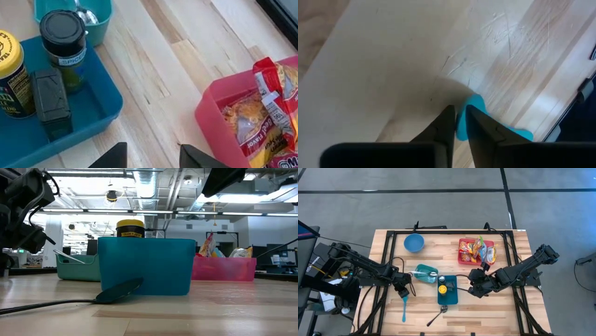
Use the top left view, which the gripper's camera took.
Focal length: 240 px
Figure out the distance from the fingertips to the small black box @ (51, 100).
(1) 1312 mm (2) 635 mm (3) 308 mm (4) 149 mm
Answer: (4)
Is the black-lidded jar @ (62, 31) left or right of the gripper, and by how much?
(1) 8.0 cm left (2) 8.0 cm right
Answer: (1)
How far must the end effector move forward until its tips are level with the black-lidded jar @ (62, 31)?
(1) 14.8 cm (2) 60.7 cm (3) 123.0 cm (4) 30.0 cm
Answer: (1)
